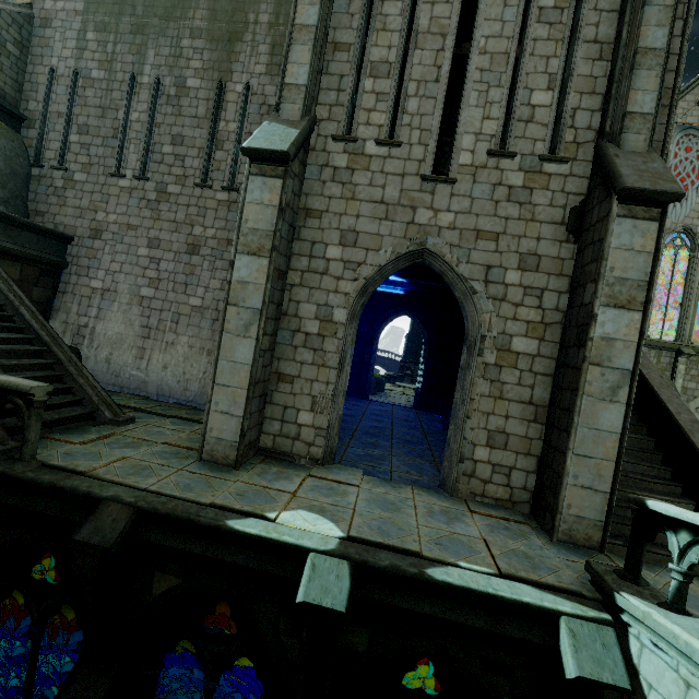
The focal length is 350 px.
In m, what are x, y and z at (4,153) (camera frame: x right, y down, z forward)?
(-10.97, -6.24, 11.12)

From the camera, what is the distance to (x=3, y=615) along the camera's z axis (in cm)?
1039

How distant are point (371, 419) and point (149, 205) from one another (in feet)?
35.9

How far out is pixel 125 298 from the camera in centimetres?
1148

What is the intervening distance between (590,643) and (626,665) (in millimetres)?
375

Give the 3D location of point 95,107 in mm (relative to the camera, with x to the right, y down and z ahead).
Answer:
(-8883, -8463, 12227)

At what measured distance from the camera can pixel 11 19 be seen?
11.9 m

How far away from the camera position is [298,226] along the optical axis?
25.4ft

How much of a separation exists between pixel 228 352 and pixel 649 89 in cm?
922

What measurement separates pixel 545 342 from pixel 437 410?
1123 cm

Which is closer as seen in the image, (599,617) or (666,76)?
(599,617)

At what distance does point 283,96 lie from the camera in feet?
23.9

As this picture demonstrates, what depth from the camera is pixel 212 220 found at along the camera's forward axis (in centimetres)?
1149

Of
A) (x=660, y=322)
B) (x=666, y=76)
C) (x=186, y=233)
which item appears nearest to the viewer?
(x=666, y=76)

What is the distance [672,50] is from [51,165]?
57.5 ft

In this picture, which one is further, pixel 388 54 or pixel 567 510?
pixel 388 54

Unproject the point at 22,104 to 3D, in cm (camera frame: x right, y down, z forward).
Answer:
(-1179, -884, 1259)

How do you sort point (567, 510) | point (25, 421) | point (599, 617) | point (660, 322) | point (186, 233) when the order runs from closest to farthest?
point (599, 617), point (25, 421), point (567, 510), point (186, 233), point (660, 322)

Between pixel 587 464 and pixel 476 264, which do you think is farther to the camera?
pixel 476 264

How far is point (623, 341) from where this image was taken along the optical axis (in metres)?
5.93

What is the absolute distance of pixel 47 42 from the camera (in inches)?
492

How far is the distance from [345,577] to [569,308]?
6.24 meters

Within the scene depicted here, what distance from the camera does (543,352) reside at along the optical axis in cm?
707
